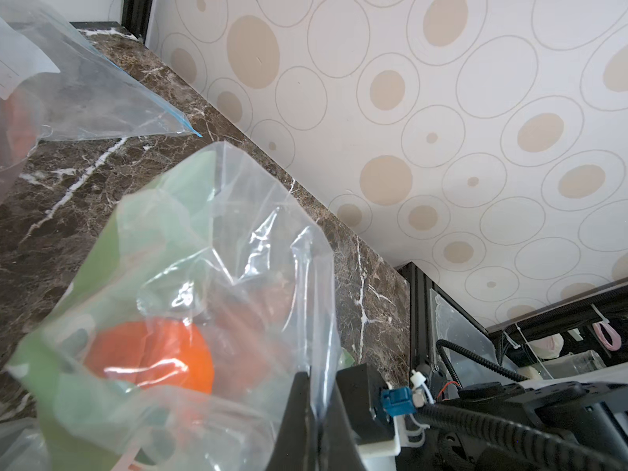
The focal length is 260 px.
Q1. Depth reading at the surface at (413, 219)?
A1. about 57.4 centimetres

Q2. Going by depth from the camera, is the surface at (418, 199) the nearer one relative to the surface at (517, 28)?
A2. no

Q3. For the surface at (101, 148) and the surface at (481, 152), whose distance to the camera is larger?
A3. the surface at (481, 152)

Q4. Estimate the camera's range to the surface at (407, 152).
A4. about 50.1 centimetres

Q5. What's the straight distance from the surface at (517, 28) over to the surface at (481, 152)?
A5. about 16.8 centimetres

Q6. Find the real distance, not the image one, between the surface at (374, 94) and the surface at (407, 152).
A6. about 11.6 centimetres

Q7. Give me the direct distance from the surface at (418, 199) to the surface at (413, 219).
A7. about 4.5 centimetres

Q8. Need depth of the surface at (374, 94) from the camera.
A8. about 46.4 centimetres

